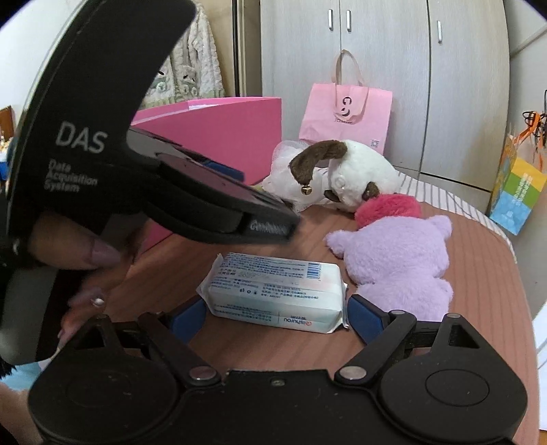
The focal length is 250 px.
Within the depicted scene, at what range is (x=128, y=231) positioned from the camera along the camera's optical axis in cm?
9.6

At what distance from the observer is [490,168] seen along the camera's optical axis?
0.708 m

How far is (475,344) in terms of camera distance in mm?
60

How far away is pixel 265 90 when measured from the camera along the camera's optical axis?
0.971 metres

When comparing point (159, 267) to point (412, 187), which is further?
point (412, 187)

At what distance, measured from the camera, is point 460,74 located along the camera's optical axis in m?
0.590

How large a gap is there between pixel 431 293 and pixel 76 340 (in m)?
0.161

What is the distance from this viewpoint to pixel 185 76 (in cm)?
94.8

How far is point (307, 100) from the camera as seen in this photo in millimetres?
923

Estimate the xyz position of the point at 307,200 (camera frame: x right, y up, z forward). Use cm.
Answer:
(3.0, 3.9, 24.0)

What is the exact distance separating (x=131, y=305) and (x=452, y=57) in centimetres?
110.9

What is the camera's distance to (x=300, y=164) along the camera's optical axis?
0.208 meters

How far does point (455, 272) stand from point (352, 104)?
0.795m

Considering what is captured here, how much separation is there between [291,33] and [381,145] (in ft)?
1.983

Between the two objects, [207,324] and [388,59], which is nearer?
[207,324]

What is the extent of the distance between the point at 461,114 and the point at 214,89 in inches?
42.46

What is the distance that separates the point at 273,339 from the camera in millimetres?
134

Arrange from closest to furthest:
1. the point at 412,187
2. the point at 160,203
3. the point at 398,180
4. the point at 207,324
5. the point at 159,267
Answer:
1. the point at 160,203
2. the point at 207,324
3. the point at 159,267
4. the point at 398,180
5. the point at 412,187

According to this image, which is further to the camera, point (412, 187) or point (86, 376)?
point (412, 187)

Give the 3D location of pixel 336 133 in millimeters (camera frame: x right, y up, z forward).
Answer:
(210, 377, 815)

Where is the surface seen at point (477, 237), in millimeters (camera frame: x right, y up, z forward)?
(227, 6, 222)

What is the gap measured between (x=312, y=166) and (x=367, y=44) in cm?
88.7

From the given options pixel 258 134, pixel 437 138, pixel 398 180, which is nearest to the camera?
pixel 398 180
